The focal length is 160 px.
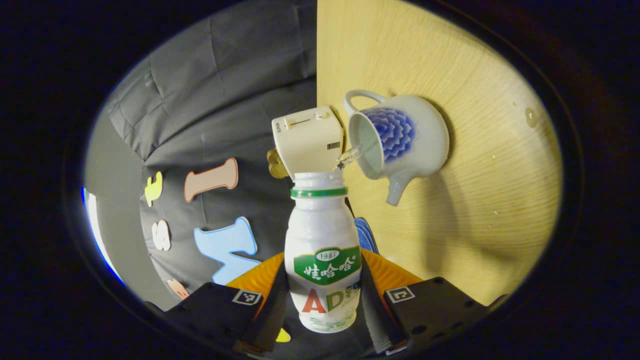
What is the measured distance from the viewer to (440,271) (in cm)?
13.0

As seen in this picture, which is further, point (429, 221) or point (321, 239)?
point (429, 221)

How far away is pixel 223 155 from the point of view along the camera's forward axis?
0.562 meters

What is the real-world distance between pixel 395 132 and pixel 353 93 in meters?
0.078

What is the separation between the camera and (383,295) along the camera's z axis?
2.50 inches

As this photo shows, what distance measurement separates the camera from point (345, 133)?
13.29 inches

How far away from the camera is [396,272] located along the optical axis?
0.087 m

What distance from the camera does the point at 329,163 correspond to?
42.6 centimetres

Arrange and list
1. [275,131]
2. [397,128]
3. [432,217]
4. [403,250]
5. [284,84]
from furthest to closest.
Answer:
[284,84] > [275,131] > [403,250] > [432,217] > [397,128]

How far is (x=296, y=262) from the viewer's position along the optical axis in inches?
3.69

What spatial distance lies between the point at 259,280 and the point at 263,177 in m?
0.528

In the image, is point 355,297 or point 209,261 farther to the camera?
point 209,261

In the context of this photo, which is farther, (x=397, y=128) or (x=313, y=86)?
(x=313, y=86)

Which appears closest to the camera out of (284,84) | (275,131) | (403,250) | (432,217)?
(432,217)

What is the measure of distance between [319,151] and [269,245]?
15.90 inches

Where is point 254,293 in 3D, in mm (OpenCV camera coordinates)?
(-37, 71, 63)

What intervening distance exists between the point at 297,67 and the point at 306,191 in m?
0.627

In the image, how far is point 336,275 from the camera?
88 millimetres

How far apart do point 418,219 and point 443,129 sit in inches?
5.52

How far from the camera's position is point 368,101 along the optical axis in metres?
0.186

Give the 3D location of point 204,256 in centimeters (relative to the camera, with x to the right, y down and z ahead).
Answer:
(-49.9, 35.8, 47.8)

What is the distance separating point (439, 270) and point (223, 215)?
26.10 inches

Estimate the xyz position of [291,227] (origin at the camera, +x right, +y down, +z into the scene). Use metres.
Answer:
(-0.020, 0.035, 0.103)
